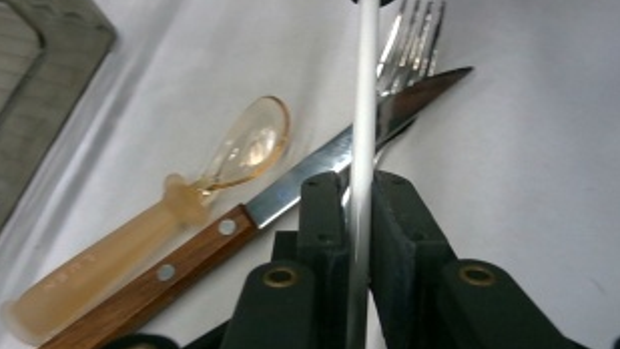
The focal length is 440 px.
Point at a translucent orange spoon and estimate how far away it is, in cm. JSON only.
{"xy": [93, 273], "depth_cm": 16.2}
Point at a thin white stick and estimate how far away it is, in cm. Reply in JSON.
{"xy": [368, 1], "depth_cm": 12.8}
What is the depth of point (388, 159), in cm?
17.5
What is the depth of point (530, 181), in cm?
16.3
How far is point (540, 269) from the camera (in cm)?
15.0
